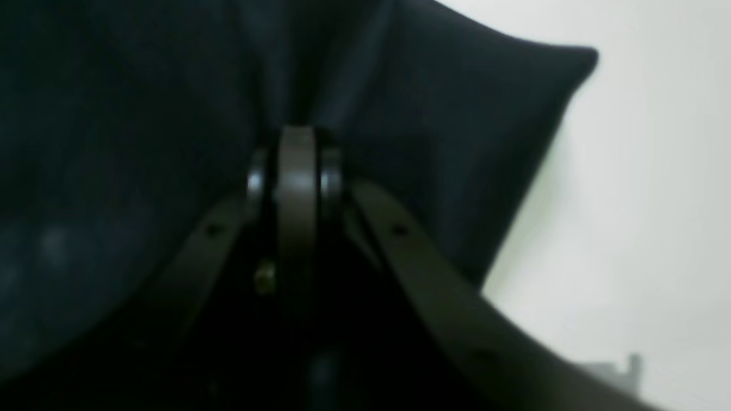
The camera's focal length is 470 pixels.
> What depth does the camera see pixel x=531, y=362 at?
6.0 cm
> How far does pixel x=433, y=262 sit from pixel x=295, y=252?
2.8 cm
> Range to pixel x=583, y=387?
5.6 cm
